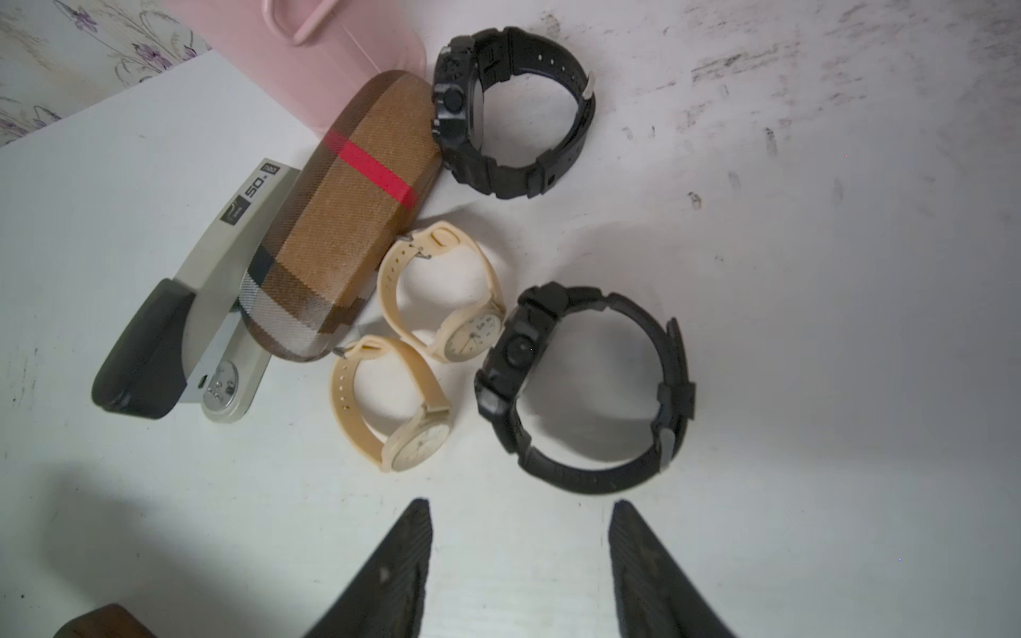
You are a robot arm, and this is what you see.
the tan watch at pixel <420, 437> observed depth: 15.5 cm
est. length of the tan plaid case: 15.5 cm
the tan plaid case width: 5.8 cm
